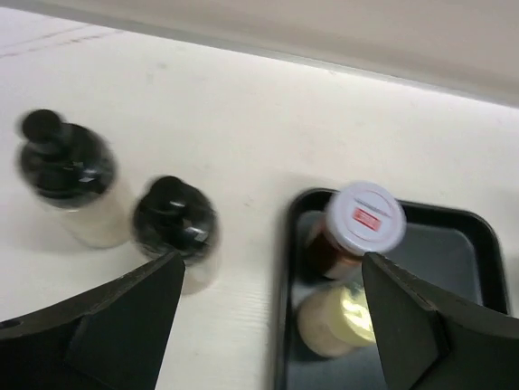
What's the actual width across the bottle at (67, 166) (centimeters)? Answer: 5.7 cm.
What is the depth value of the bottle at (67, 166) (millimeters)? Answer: 224 mm.
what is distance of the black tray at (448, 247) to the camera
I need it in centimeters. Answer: 39.6 cm.
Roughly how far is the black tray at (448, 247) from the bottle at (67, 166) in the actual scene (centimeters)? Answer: 37.4 cm.
